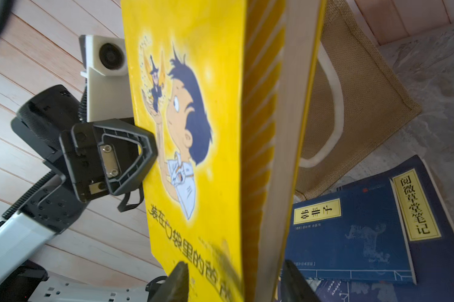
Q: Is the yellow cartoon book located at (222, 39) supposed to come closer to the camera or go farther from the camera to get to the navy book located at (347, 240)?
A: Farther.
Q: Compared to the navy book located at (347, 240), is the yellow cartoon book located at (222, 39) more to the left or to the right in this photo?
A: Left.
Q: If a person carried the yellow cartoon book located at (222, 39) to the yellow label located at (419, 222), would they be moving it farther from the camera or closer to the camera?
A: Farther.
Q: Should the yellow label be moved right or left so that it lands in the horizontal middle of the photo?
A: Left.
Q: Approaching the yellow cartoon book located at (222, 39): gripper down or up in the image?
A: Up.
